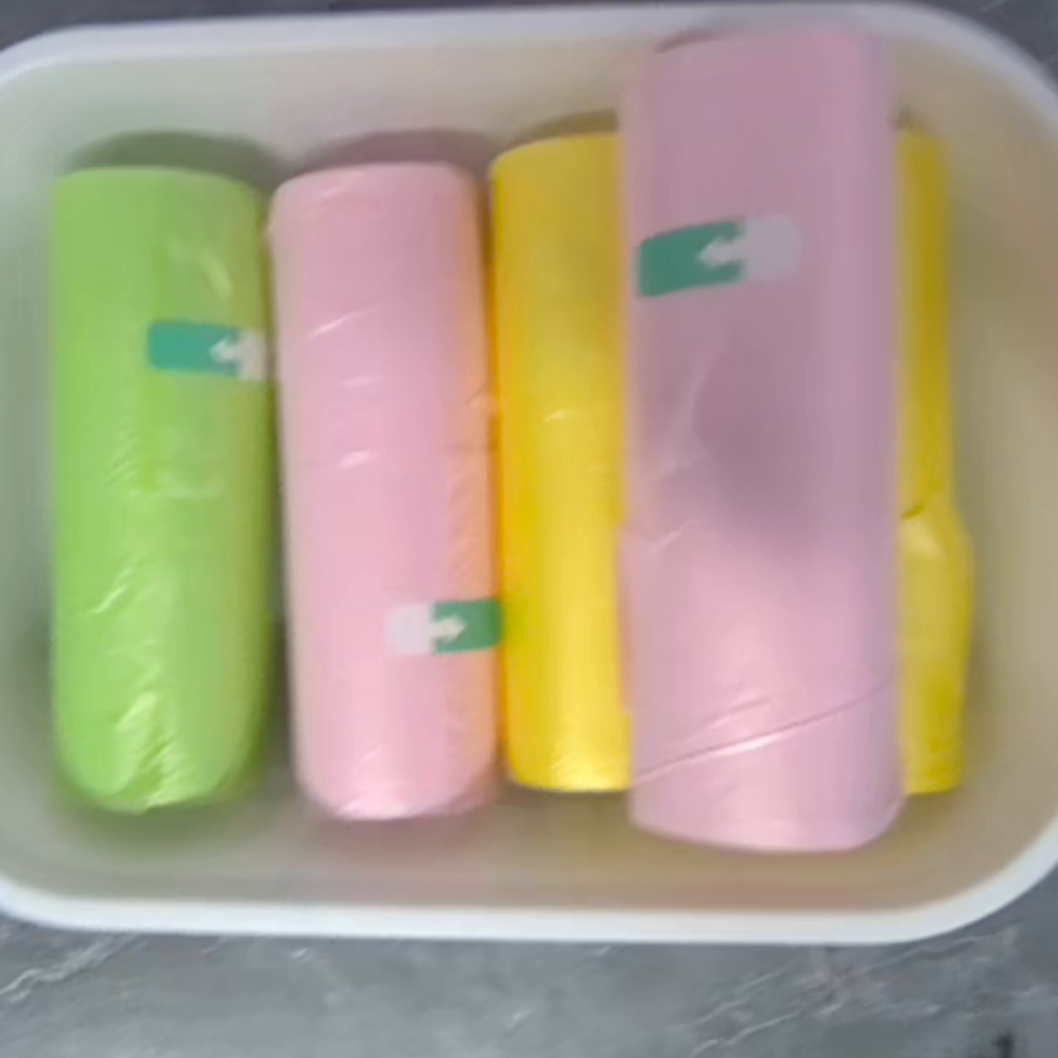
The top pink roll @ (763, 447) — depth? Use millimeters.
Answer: 182 mm from the camera.
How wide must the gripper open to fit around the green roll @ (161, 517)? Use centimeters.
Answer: Something like 4.7 cm.
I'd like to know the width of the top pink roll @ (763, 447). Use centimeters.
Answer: I'd estimate 4.7 cm.
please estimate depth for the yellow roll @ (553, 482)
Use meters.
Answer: Estimated at 0.224 m.
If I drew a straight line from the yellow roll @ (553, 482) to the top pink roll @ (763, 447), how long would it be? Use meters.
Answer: Around 0.053 m, point to point.
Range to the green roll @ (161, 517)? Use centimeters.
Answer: 22.9 cm from the camera.
